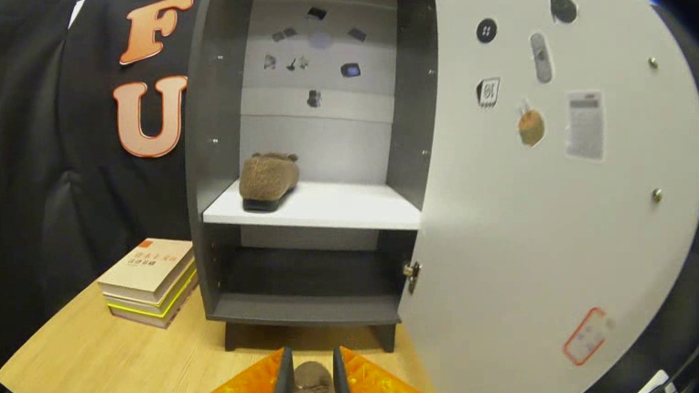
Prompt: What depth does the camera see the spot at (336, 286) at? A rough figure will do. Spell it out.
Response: fifty-five centimetres

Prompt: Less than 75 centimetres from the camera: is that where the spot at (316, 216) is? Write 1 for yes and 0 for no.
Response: 1

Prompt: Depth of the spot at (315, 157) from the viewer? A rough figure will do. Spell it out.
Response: sixty-seven centimetres

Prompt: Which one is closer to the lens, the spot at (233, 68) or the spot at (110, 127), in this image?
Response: the spot at (233, 68)

